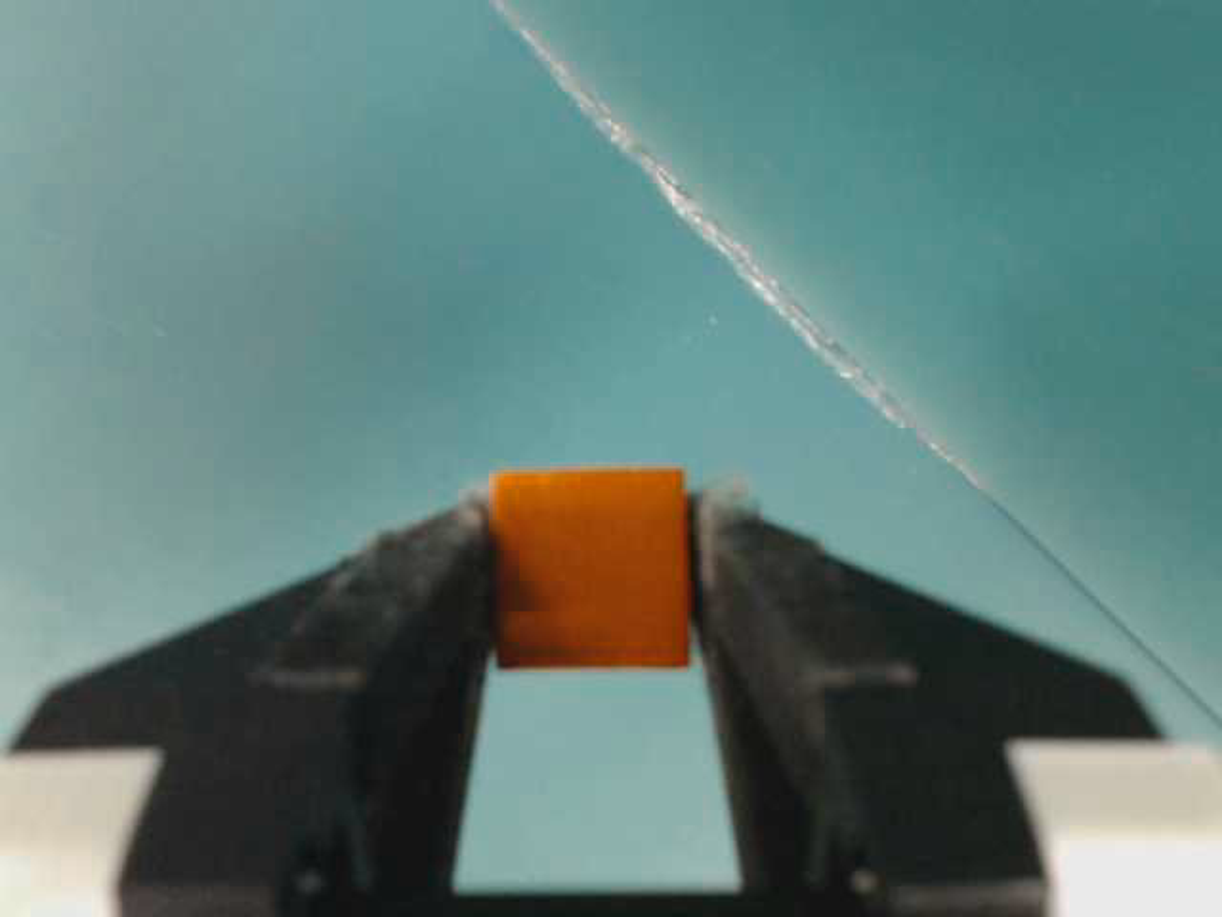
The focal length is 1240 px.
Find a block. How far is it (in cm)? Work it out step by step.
Location: (589, 566)
Edge pixels: (589, 468), (594, 668)
Apparent size = √((594 − 589)² + (668 − 468)²) = 200 px
True size ≈ 2.3 cm
Depth = focal length × true size / apparent size = 1240 × 2.3 / 200 = 14.3 cm
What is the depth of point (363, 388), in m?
0.311
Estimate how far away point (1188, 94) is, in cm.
27.6
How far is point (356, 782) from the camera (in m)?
0.095
